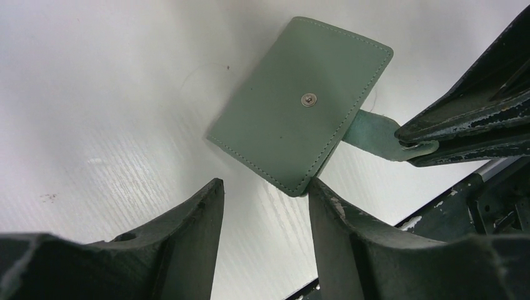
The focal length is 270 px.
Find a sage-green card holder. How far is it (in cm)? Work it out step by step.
Location: (282, 124)
Opposite edges: (252, 169), (346, 31)
Apparent size = sqrt((346 - 252)^2 + (169 - 31)^2) = 167 px
Actual size: about 10.6 cm
Distance = focal length * actual size / apparent size = 270 * 10.6 / 167 = 17.1 cm
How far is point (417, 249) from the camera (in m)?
0.041
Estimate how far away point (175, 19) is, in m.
0.175
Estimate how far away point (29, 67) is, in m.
0.154
